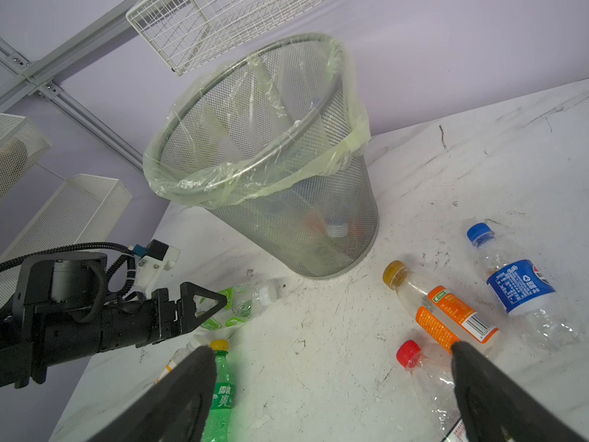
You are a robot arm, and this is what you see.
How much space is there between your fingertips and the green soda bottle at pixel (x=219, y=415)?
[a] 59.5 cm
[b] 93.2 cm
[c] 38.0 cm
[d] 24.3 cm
c
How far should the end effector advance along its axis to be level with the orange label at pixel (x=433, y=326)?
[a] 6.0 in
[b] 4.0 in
a
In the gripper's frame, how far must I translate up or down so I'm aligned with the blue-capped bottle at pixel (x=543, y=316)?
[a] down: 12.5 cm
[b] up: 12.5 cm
a
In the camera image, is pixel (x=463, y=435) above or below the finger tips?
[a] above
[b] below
b
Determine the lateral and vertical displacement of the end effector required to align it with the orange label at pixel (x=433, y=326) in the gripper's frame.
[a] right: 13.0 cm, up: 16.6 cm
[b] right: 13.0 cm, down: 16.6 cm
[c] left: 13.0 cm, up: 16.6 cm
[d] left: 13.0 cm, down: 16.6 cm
b
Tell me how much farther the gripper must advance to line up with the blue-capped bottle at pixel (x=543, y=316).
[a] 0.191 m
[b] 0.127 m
b
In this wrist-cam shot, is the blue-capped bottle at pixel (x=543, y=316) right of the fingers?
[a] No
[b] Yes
b
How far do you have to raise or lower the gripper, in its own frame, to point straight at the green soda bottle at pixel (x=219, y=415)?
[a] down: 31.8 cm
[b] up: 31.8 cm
a
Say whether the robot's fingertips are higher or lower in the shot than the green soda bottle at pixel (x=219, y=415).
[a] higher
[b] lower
a
